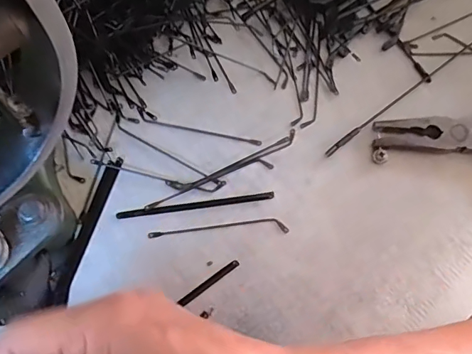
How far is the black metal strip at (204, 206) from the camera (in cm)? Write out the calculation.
Edges: (115, 216), (274, 195)
Real size ≈ 10.2 cm
Size in the image = √((274 − 115)² + (216 − 195)²) = 160 px
Focal length ≈ 450 px
Depth = focal length × real size / size in the image = 450 × 10.2 / 160 = 28.7 cm
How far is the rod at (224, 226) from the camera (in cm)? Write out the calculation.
Edges: (148, 233), (288, 227)
Real size ≈ 8.8 cm
Size in the image = √((288 − 148)² + (233 − 227)²) = 140 px
Depth = focal length × real size / size in the image = 450 × 8.8 / 140 = 28.3 cm
